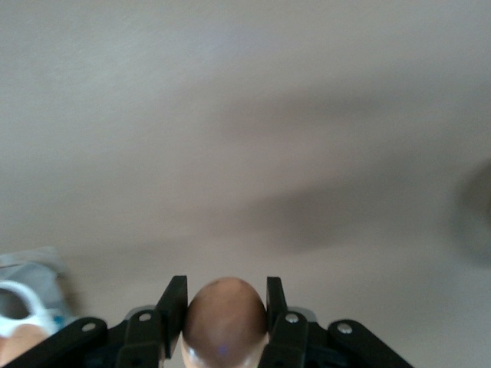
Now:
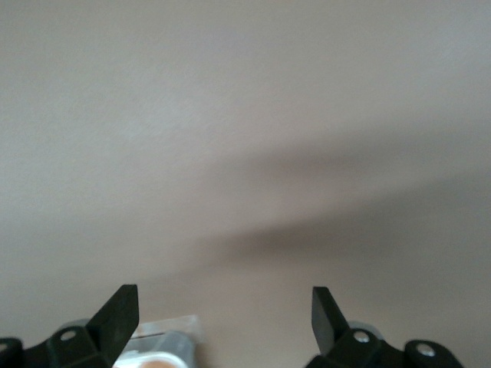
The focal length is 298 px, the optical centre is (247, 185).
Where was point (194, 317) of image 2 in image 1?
[51, 248]
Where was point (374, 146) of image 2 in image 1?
[209, 70]
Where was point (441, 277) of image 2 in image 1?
[288, 209]
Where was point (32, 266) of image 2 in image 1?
out of view
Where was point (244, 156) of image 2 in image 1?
[71, 80]
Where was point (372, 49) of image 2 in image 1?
out of view
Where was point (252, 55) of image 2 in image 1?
out of view
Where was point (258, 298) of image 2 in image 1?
[111, 230]
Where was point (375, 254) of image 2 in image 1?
[221, 186]
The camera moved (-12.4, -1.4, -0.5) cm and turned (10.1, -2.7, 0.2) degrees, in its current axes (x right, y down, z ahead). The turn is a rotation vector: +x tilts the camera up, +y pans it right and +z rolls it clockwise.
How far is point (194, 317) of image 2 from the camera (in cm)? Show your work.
In image 1: (51, 248)
Lens distortion: small
Corrected for the turn = (51, 248) rotated by (-10.1, 2.7, -0.2) degrees = (61, 303)
Disparity in x = 61 - 194 = -133 px
Pixels from centre = 61 - 247 = -186 px
Depth = (focal length * move right - pixels from centre * move ahead) / disparity = (298 * (-12.4) - (-186) * (-0.5)) / (-133) = (-3695.2 - 93) / (-133) = -3788.2 / (-133) = 28.5 cm
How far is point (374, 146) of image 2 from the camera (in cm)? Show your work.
In image 1: (209, 70)
Lens distortion: small
Corrected for the turn = (209, 70) rotated by (-10.1, 2.7, -0.2) degrees = (224, 128)
Disparity in x = 224 - 374 = -150 px
Pixels from centre = 224 - 247 = -23 px
Depth = (focal length * move right - pixels from centre * move ahead) / disparity = (298 * (-12.4) - (-23) * (-0.5)) / (-150) = (-3695.2 - 11.5) / (-150) = -3706.7 / (-150) = 24.7 cm
